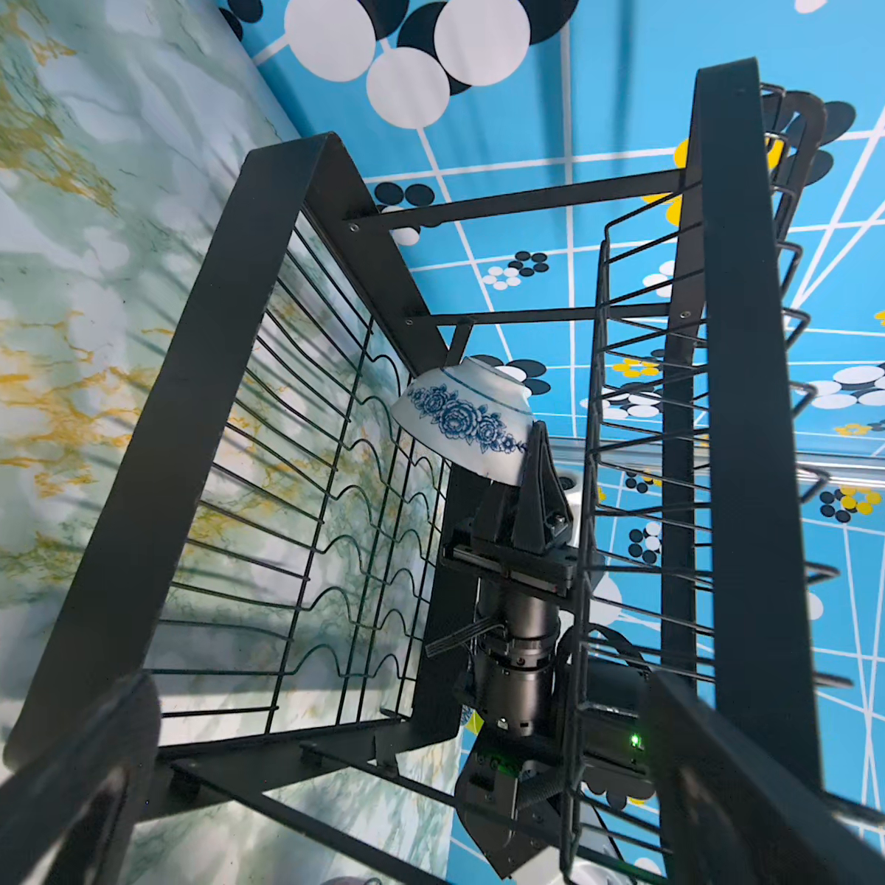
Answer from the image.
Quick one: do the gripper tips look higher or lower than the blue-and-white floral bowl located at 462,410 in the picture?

lower

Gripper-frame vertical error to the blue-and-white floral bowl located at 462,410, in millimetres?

down: 59 mm

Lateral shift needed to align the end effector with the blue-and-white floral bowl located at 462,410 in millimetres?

right: 50 mm

